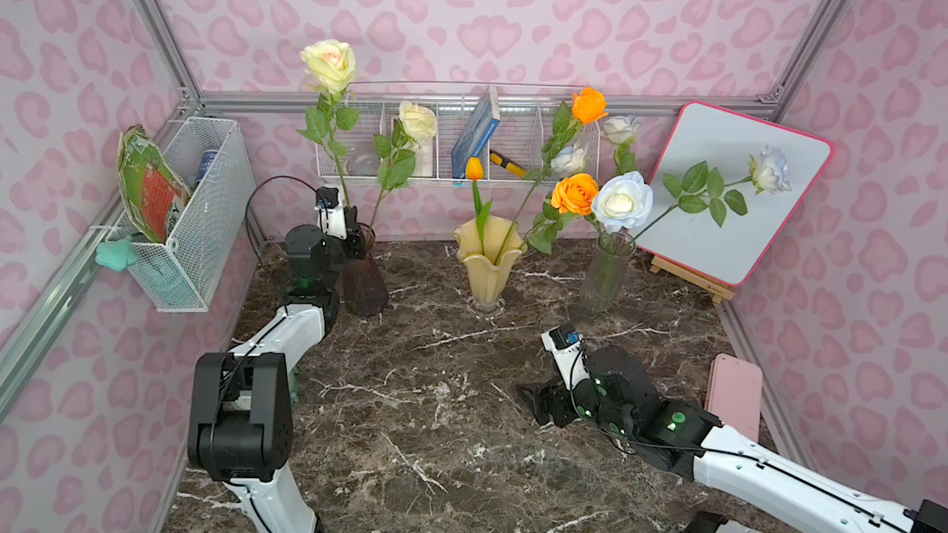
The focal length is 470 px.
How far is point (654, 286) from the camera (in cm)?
112.9
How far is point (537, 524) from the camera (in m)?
0.80
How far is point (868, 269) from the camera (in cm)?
80.2
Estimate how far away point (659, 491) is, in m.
0.83
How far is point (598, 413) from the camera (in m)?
0.65
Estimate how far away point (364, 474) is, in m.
0.85
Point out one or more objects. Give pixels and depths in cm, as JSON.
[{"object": "yellow utility knife", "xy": [500, 158], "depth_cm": 99.9}]
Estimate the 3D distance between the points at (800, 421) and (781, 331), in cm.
18.7
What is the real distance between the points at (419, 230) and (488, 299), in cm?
34.1
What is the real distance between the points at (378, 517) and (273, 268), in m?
0.66
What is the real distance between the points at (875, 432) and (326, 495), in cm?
94.8
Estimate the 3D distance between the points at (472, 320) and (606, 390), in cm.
50.1
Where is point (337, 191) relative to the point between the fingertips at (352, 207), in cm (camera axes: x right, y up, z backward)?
0.2, 0.8, 12.0
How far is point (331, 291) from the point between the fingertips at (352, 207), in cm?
22.0
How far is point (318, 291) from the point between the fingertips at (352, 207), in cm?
22.0
